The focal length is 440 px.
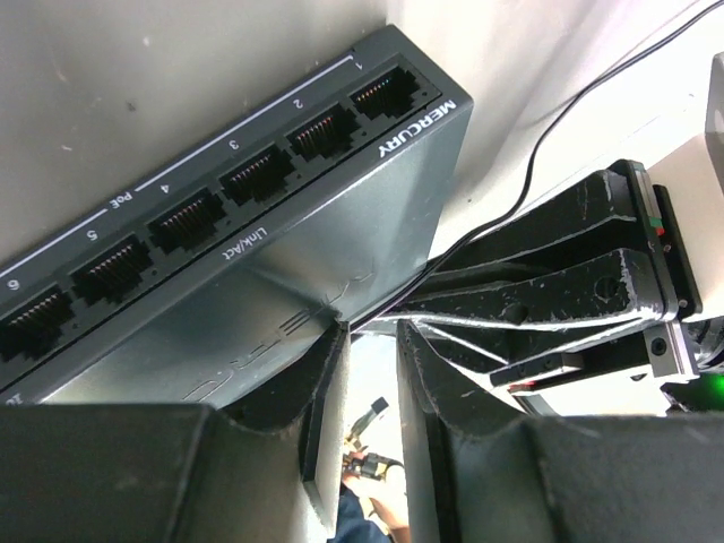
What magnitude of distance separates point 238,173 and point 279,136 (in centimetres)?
1.0

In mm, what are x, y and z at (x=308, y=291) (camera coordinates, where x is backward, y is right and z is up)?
(-110, -15, -5)

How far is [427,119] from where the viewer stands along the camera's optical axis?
0.270ft

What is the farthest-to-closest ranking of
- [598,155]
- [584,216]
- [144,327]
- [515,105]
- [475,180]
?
[598,155] → [475,180] → [515,105] → [584,216] → [144,327]

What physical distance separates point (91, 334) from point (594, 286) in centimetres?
13.9

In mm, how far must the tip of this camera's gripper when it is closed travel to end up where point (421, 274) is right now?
40

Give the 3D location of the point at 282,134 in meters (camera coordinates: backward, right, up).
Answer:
(-0.079, -0.015, 0.025)

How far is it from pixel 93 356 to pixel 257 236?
3.3 centimetres

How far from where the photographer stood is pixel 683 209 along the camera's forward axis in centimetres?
14.8

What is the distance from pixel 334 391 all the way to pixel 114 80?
69 millimetres

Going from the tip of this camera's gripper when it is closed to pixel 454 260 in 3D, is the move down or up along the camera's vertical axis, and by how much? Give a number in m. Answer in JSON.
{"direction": "up", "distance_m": 0.024}

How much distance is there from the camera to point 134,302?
2.92 inches

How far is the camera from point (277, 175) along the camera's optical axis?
0.082m

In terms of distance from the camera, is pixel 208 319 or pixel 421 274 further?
pixel 421 274

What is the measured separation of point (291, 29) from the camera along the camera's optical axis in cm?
7.9

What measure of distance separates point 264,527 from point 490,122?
0.161m

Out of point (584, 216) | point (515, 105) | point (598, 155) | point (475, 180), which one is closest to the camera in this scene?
point (584, 216)

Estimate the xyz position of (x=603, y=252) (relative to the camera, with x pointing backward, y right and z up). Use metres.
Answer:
(-0.158, 0.085, 0.007)

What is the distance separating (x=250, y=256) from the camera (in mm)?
78

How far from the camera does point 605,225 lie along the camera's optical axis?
5.77 inches

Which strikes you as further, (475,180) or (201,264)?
(475,180)

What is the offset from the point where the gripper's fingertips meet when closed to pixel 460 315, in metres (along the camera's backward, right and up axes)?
(-0.023, 0.035, 0.002)

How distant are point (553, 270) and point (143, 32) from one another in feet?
0.497

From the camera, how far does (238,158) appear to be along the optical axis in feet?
0.257

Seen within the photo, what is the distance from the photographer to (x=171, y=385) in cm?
10.0

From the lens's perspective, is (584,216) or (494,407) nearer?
(494,407)

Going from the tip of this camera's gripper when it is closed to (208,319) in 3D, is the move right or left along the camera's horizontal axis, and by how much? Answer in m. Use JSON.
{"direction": "left", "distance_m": 0.032}
